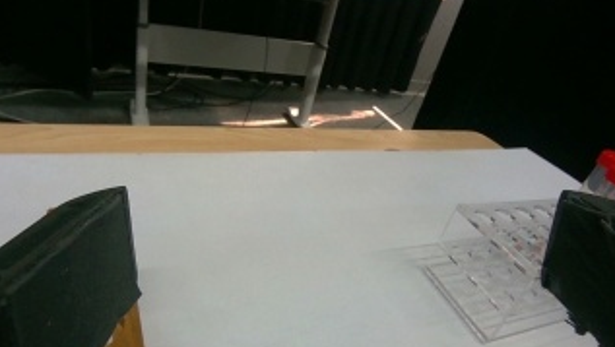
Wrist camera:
Operator: Of point column 371, row 309 and point column 470, row 123, which lies nearer to the camera?
Robot: Point column 371, row 309
Operator: What's the depth of point column 280, row 270 in this frame?
Robot: About 0.33 metres
Operator: When you look at this picture and think about how far things are from the camera, which would you say is nearer, point column 226, row 63 or point column 309, row 6?
Robot: Point column 226, row 63
Operator: the depth at point column 307, row 0?
Robot: About 2.10 metres
Operator: Point column 344, row 258 is how far from the camera?
Robot: About 0.35 metres
Operator: How far is point column 280, row 270 located from point column 307, row 0?
Robot: About 2.00 metres
Operator: Distance from point column 226, row 63 to point column 309, row 6?
Robot: About 0.61 metres
